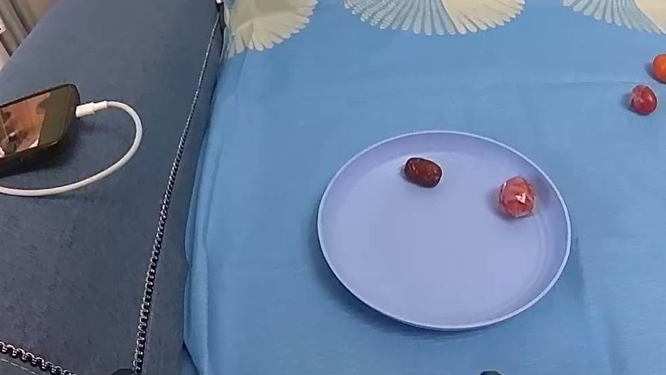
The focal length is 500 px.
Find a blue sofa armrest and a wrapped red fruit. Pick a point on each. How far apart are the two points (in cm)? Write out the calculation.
Blue sofa armrest: pixel (55, 275), depth ≈ 26.8 cm
Wrapped red fruit: pixel (517, 197), depth ≈ 36.8 cm
Difference across the image ≈ 31.6 cm
Depth difference = 36.8 − 26.8 = 10.0 cm
Straight-line distance = √(difference across the image² + depth difference²) = √(31.6² + 10.0²) = 33.1 cm
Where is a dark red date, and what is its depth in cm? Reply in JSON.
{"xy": [423, 172], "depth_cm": 41.3}
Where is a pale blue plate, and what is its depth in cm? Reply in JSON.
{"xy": [381, 275], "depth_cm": 37.4}
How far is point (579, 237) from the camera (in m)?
0.37
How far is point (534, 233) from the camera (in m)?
0.37
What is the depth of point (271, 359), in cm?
34.8
